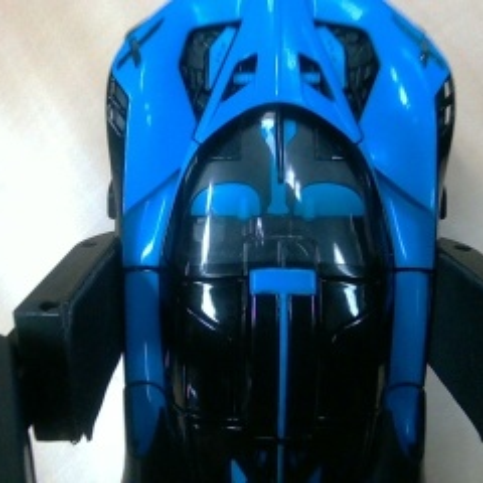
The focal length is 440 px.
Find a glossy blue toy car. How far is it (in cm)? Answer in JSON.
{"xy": [280, 99], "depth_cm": 7.8}
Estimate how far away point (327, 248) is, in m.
0.074
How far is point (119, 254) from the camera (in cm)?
8.0
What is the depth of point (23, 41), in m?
0.137
